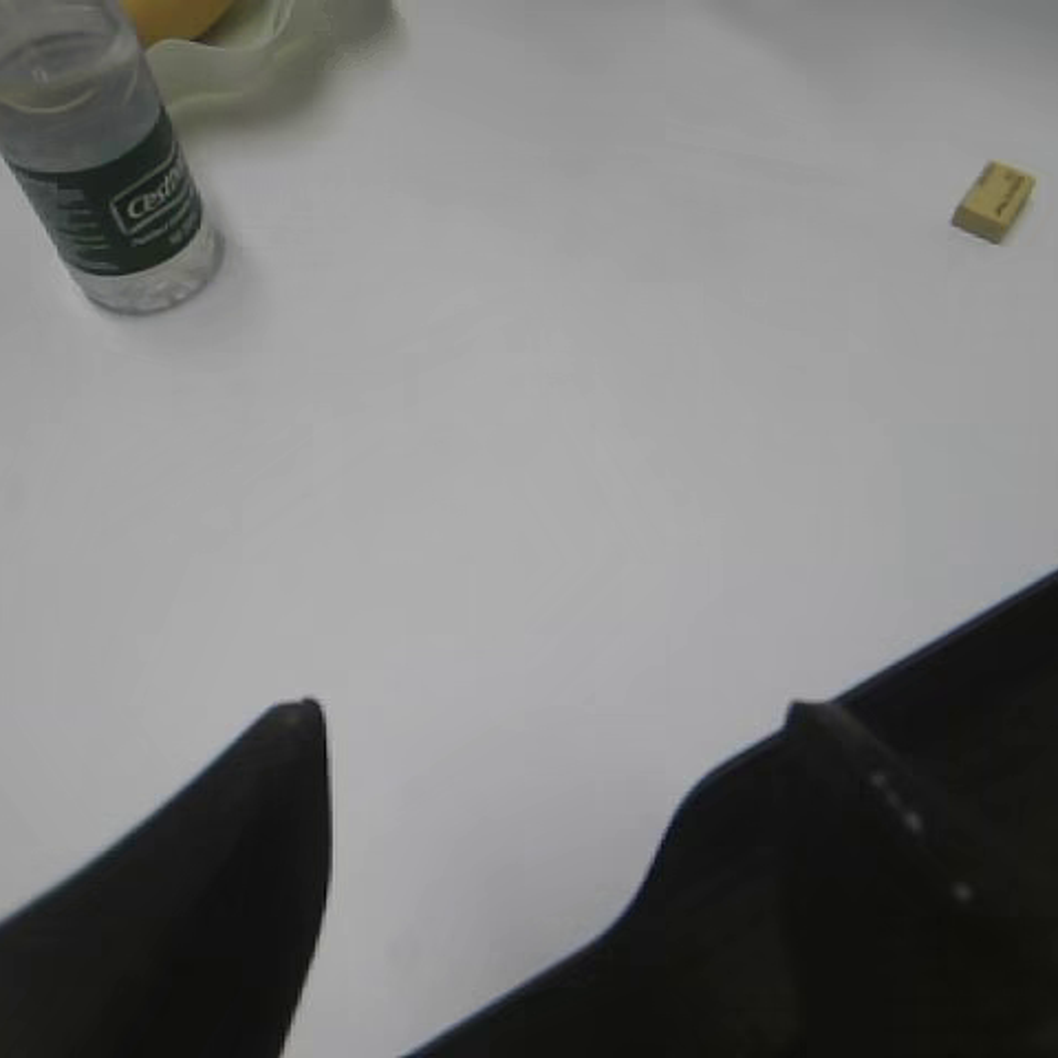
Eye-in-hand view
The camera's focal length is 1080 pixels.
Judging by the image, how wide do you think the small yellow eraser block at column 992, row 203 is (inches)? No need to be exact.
Approx. 1 inch
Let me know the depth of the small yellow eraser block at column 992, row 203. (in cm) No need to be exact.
Approx. 44 centimeters
